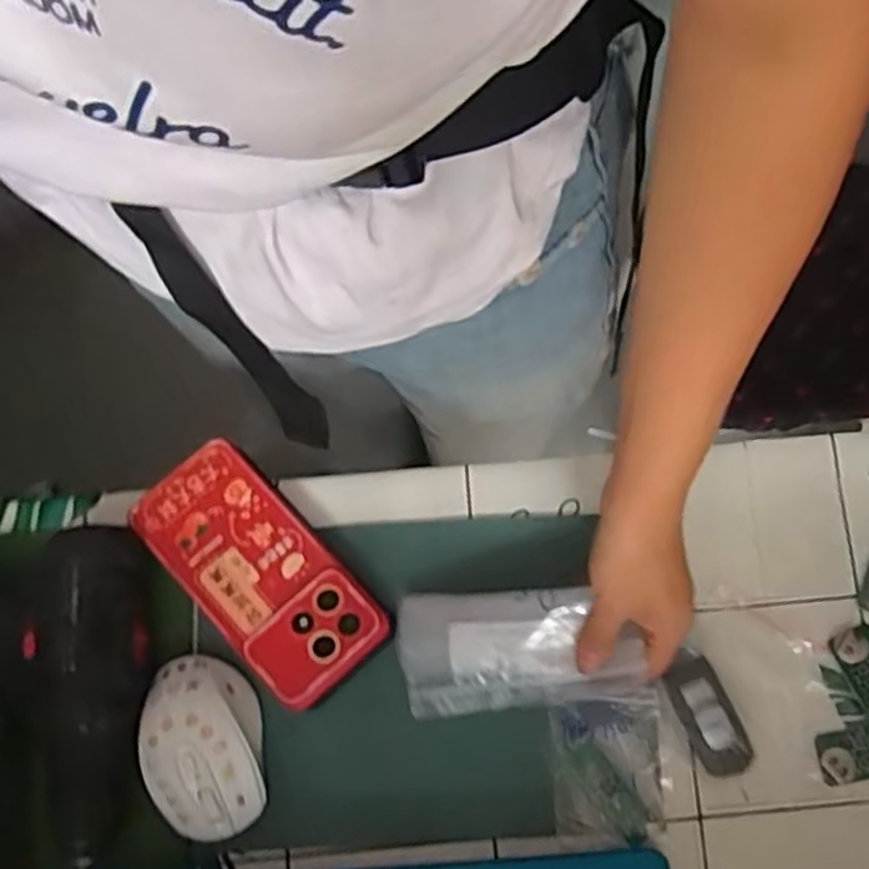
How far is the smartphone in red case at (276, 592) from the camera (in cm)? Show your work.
Endpoints: (170, 470), (348, 676)
True size ≈ 16.0 cm
Size in pixels = √((348 - 170)² + (676 - 470)²) = 272 px
Focal length ≈ 810 px
Depth = focal length · true size / size in pixels = 810 · 16.0 / 272 = 47.6 cm
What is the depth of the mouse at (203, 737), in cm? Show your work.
Endpoints: (194, 653), (206, 845)
True size ≈ 10.9 cm
Size in pixels = √((206 - 194)² + (845 - 653)²) = 192 px
Depth = focal length · true size / size in pixels = 810 · 10.9 / 192 = 46.0 cm
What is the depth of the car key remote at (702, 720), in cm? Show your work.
Endpoints: (678, 652), (737, 776)
True size ≈ 7.9 cm
Size in pixels = √((737 - 678)² + (776 - 652)²) = 137 px
Depth = focal length · true size / size in pixels = 810 · 7.9 / 137 = 46.7 cm
